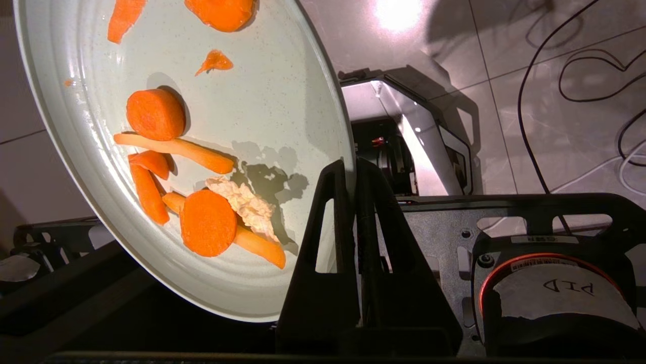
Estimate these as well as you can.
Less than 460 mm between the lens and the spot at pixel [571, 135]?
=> No
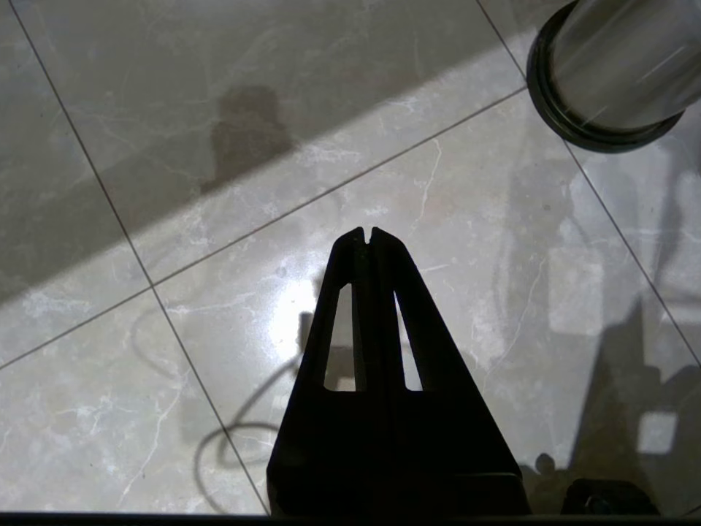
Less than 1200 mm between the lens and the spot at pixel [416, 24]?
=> Yes
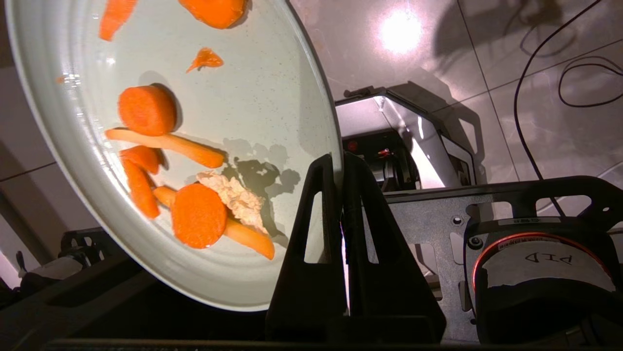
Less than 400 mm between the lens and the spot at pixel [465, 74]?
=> No
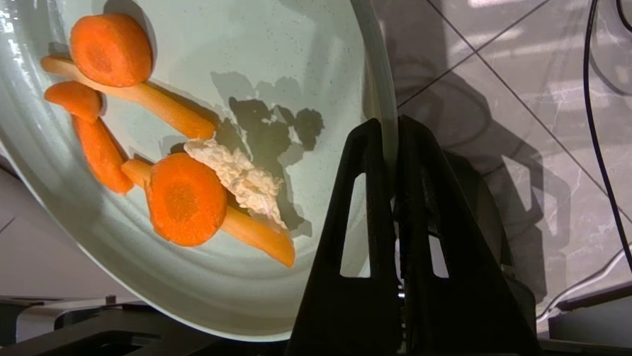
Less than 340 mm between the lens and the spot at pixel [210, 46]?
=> Yes
